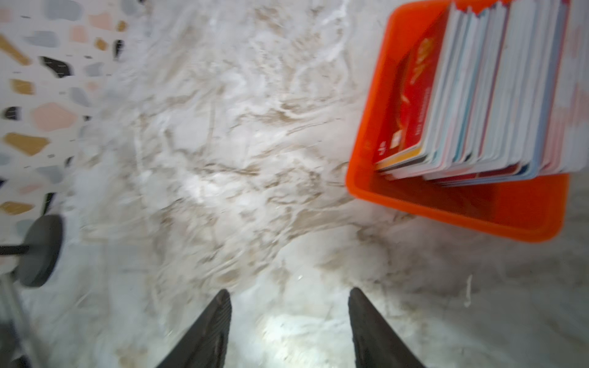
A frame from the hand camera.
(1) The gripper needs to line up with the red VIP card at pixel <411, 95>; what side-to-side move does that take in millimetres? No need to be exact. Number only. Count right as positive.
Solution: 80
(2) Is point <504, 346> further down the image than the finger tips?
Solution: yes
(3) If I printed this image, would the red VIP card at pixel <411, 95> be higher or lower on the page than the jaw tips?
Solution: higher
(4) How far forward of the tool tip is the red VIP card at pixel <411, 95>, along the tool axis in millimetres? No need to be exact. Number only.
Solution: 80
